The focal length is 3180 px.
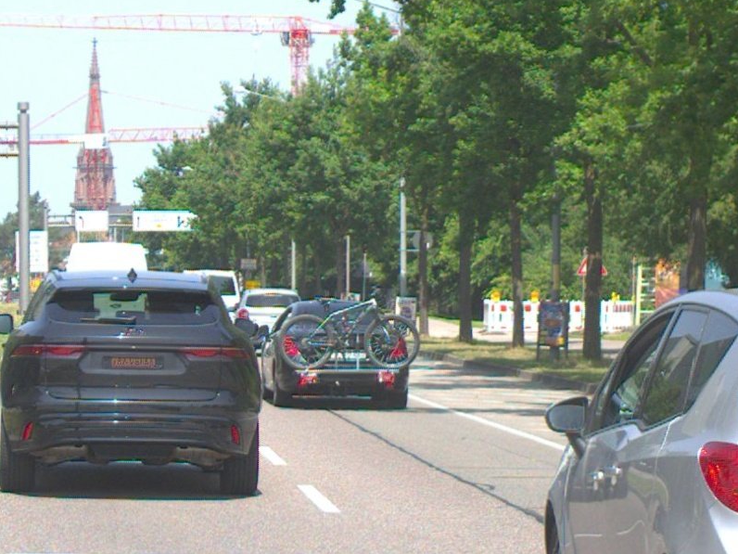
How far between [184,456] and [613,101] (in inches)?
1329

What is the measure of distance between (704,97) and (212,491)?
19476 millimetres

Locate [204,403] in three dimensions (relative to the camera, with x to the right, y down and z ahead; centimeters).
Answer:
(-115, 88, 2224)

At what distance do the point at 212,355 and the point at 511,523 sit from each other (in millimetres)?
2628

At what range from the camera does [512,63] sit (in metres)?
55.7

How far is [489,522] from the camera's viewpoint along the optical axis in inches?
822

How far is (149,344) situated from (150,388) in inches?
15.0

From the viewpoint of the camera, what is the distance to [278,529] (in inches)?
787

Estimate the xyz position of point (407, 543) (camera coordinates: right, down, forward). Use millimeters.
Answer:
(233, 1586, 19127)

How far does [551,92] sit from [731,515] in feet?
155

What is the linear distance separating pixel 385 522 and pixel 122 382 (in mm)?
2466

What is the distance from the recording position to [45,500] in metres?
21.9

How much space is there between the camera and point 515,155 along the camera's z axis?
70.2 m

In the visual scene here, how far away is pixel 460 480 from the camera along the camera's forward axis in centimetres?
2545

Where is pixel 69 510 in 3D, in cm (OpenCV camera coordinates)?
(-199, 155, 2104)

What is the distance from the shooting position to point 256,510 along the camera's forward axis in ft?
70.6

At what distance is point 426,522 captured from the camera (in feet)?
68.0

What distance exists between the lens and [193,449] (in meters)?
22.4
